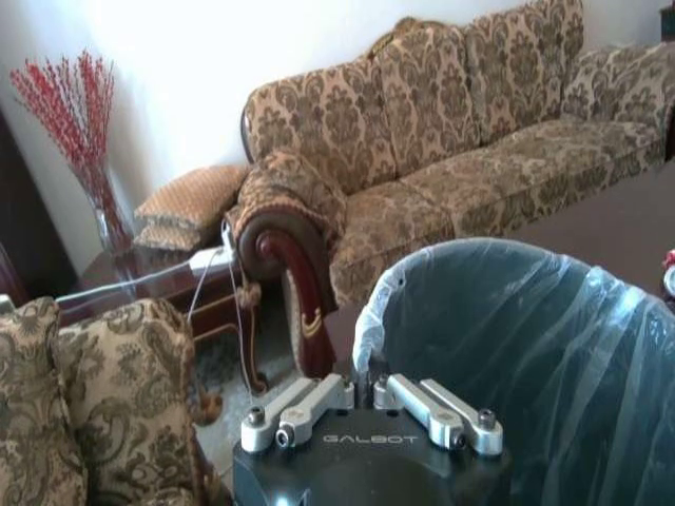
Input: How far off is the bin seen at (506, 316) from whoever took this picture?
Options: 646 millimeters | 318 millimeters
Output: 318 millimeters
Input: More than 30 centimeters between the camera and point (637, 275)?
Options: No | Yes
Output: Yes
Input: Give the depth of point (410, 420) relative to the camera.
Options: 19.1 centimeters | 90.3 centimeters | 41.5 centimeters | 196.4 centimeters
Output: 19.1 centimeters
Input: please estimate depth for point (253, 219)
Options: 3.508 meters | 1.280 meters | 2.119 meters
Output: 1.280 meters
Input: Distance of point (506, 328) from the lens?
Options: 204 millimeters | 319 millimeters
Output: 319 millimeters
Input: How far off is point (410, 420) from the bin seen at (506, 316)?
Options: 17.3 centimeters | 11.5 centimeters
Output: 17.3 centimeters
